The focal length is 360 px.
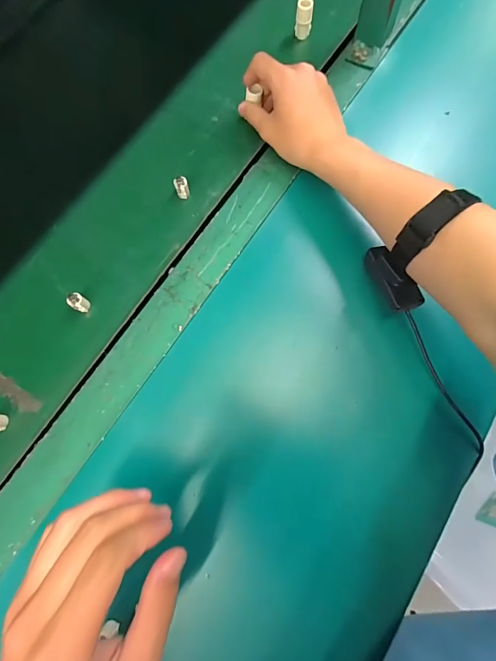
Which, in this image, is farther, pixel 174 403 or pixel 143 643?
pixel 174 403

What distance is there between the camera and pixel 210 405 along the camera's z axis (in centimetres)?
35.9

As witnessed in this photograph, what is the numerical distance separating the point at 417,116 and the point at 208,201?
38.4 cm

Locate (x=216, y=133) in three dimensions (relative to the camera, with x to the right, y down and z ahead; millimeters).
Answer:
(-39, -242, 433)

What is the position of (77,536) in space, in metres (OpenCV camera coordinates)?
(-0.094, 0.114, 0.202)

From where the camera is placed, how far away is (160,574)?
0.201m

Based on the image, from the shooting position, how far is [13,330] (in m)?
0.381

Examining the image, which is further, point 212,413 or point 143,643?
point 212,413

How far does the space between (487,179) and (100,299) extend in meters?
0.530

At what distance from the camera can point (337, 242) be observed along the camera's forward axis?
1.267 feet

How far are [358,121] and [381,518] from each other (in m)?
0.548

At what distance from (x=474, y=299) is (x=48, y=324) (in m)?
0.394

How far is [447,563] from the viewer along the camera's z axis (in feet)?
1.959

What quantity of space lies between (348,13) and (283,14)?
3.60 inches

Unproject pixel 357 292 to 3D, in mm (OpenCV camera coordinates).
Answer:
(116, -40, 374)

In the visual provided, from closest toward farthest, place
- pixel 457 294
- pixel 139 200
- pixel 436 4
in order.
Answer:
1. pixel 457 294
2. pixel 139 200
3. pixel 436 4

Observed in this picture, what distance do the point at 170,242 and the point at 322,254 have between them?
0.555ft

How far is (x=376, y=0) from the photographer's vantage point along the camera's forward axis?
39.7 centimetres

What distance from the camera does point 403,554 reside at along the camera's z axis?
0.315 m

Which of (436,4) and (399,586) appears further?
(436,4)

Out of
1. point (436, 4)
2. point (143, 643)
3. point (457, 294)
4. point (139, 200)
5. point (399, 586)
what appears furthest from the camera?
point (436, 4)

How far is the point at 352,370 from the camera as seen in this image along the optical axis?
36.5 cm

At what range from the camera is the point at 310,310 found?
38.0cm
